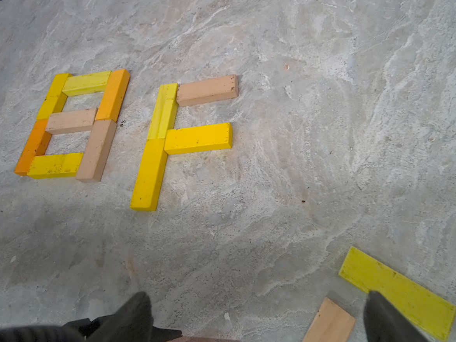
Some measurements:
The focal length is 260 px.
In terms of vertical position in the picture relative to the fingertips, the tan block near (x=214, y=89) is further up.
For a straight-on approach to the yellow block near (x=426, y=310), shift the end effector 14 centimetres to the right and 12 centimetres down.
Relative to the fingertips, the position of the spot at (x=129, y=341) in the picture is lower.
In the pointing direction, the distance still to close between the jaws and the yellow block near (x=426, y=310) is 8 centimetres.
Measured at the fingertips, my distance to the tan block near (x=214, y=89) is 31 centimetres.
